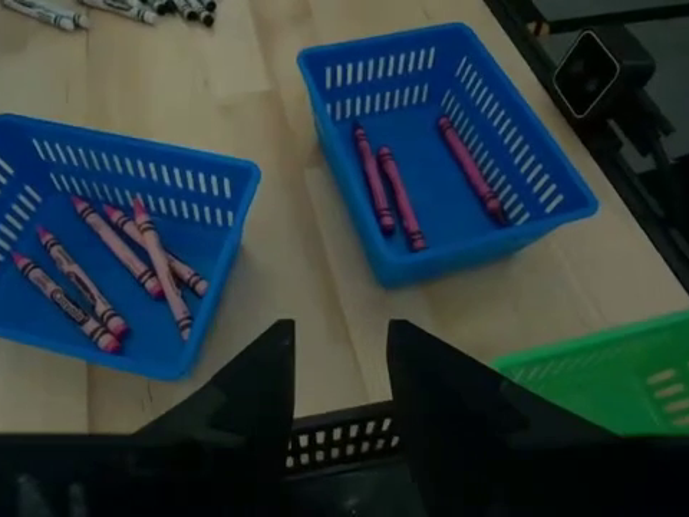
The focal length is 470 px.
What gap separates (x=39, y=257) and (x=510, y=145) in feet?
0.92

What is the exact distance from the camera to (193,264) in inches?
10.25

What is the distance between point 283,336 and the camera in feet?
0.30

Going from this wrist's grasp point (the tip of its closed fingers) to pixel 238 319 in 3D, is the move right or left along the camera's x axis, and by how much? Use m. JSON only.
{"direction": "left", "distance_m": 0.059}

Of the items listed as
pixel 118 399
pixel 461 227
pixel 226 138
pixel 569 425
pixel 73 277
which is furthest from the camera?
pixel 226 138

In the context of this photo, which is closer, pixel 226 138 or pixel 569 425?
pixel 569 425

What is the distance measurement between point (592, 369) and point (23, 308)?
29.2cm

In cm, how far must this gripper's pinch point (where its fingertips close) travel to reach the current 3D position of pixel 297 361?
13.9

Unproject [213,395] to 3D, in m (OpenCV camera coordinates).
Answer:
(-0.019, 0.020, 0.067)

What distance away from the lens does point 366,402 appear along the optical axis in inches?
9.24

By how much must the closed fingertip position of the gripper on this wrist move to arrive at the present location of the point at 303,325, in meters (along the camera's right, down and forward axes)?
(-0.023, 0.016, 0.142)

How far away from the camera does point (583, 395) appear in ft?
0.80

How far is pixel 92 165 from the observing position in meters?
0.25

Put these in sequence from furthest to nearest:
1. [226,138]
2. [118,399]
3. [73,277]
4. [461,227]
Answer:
1. [226,138]
2. [461,227]
3. [73,277]
4. [118,399]

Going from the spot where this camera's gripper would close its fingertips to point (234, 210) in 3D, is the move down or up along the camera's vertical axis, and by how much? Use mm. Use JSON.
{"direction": "up", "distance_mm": 47}

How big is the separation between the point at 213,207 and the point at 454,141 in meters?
0.16

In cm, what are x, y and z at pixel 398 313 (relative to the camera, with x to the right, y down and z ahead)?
(2.9, 3.0, 26.0)

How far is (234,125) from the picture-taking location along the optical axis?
31.9cm

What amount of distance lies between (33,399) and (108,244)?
89mm

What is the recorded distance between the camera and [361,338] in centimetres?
25.1

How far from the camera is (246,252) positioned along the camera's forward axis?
0.27m

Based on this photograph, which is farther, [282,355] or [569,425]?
[282,355]

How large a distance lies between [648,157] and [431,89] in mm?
144

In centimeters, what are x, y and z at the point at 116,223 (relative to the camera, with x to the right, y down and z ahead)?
(-13.4, -2.1, 26.3)

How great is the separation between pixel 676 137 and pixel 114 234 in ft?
1.18

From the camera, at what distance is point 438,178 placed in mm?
305
